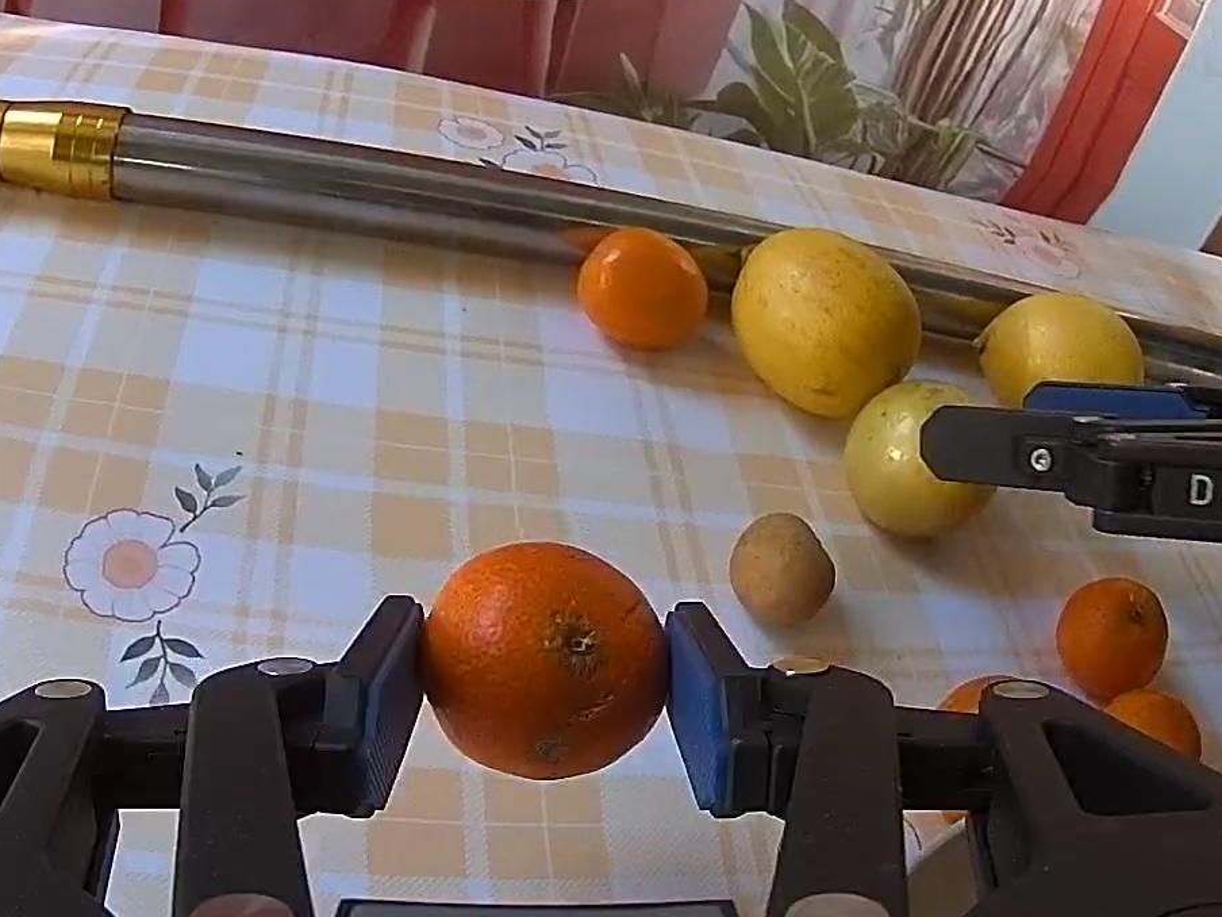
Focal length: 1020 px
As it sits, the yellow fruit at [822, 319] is 50 millimeters tall.
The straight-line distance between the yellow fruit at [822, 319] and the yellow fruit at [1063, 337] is 102 millimeters.
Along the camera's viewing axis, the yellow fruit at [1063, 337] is 315 millimeters out.
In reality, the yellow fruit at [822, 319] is 57 millimeters wide.
